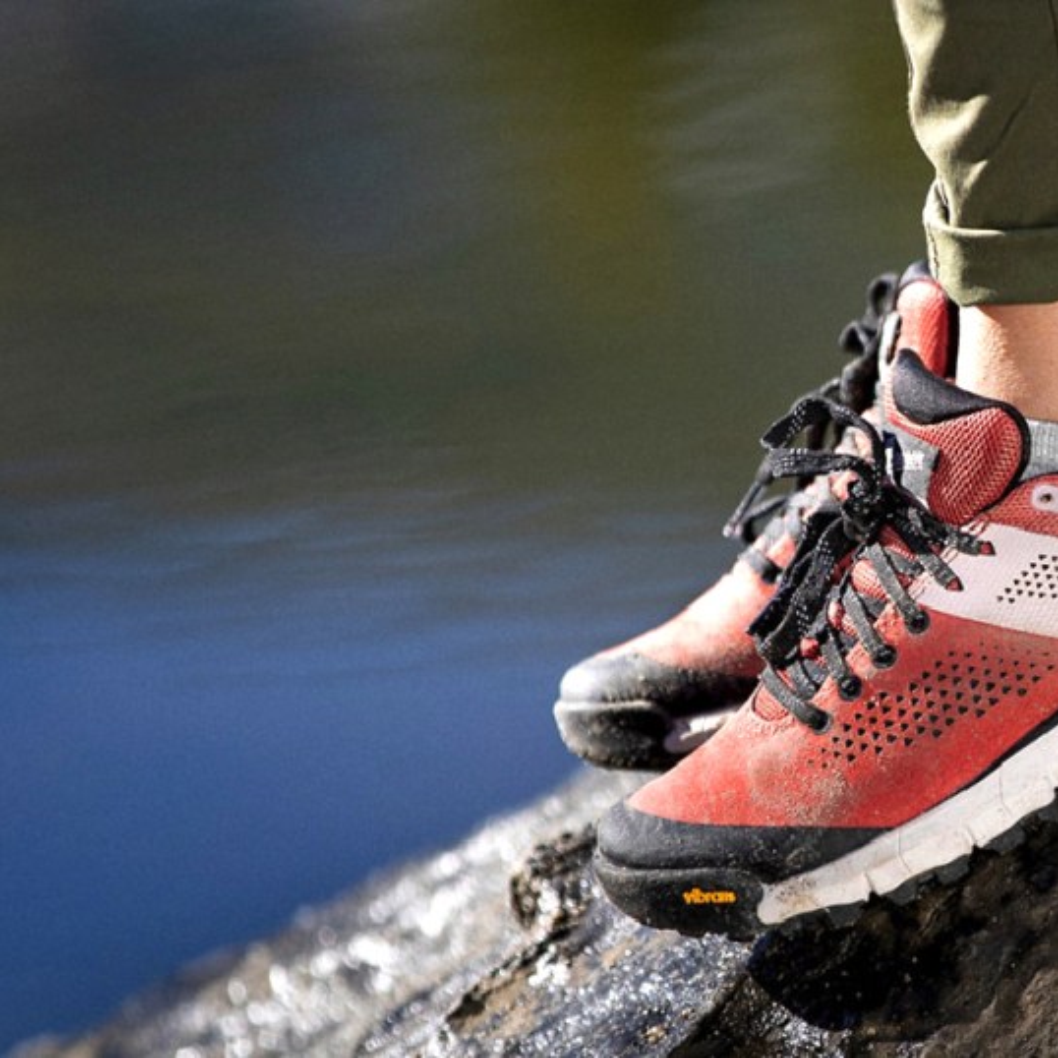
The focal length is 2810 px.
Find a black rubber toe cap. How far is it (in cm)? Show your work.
Position in the image: (718, 844)
Edge pixels: (598, 840), (880, 832)
Size in the image = √((880 − 598)² + (840 − 832)²) = 282 px
Real size ≈ 8.9 cm
Distance = focal length × real size ÷ size in the image = 2810 × 8.9 ÷ 282 = 88.7 cm
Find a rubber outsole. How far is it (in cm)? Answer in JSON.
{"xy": [1049, 752], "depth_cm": 90.5}
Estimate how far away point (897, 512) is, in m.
0.906
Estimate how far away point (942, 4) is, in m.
0.847
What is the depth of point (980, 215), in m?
0.880
